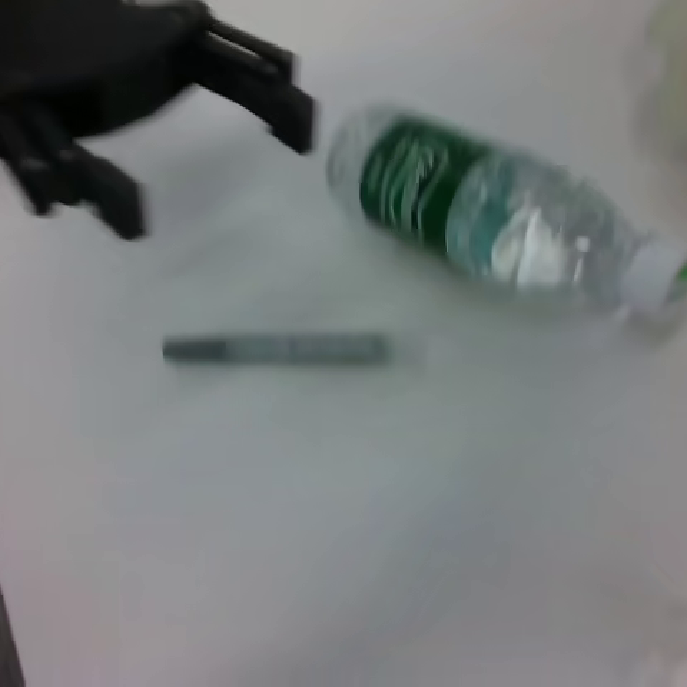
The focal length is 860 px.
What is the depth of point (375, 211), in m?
0.409
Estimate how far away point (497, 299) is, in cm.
40.6
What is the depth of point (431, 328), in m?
0.407
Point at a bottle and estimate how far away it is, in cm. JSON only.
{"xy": [507, 215], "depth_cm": 36.6}
